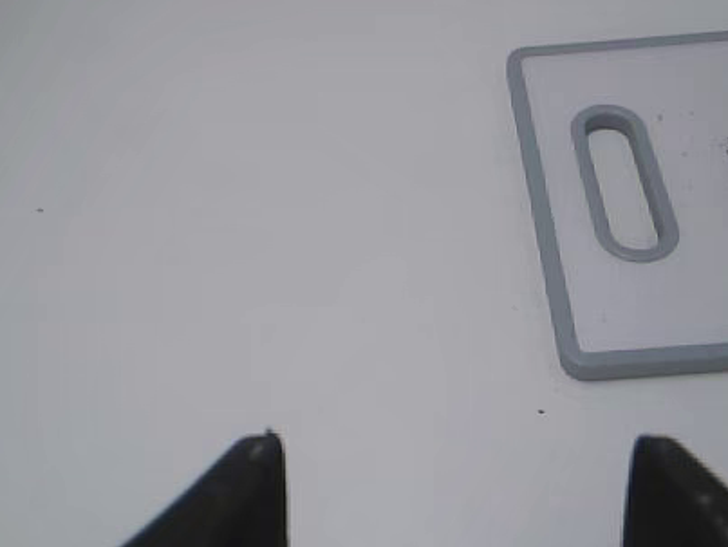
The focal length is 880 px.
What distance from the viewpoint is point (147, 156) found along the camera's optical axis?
0.503 metres

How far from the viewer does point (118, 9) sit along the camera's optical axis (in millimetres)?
594

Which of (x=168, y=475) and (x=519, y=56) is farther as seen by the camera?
(x=519, y=56)

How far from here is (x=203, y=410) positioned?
0.395 metres

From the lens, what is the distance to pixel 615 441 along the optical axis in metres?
0.363

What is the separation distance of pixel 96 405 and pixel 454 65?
278 millimetres

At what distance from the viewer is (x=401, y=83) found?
52.0 centimetres

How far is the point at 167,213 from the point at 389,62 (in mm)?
164

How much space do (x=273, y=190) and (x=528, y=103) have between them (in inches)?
5.91

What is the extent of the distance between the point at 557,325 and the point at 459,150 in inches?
5.06

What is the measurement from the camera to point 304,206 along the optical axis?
1.529 feet

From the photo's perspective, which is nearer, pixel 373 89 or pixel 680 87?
pixel 680 87

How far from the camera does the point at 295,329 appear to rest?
0.417 metres

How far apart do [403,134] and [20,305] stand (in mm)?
214

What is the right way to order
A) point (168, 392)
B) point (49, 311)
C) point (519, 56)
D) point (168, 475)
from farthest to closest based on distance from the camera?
point (519, 56) > point (49, 311) > point (168, 392) > point (168, 475)

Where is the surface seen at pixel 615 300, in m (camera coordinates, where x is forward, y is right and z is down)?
(0.401, 0.116, 0.013)

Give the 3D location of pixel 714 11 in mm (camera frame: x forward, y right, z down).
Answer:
(532, 216, -161)

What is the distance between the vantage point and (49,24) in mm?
591

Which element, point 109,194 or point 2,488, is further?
point 109,194

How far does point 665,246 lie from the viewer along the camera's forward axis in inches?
16.34

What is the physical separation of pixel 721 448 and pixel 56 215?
346 mm

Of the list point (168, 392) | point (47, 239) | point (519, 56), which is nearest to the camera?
point (168, 392)

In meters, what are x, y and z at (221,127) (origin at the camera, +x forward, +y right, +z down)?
(0.512, -0.080, -0.083)
